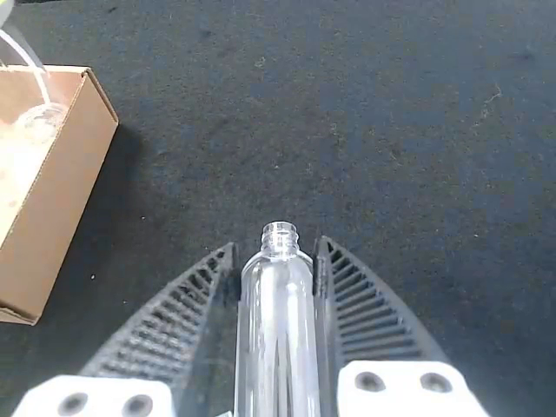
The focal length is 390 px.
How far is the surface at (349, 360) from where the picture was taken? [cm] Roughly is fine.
9 cm.
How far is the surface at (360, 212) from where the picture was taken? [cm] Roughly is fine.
24 cm.
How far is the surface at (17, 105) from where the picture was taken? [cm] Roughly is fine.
28 cm.
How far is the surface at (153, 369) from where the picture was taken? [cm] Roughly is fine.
8 cm.
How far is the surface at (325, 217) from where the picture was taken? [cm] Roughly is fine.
24 cm.
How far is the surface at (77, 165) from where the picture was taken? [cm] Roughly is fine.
25 cm.
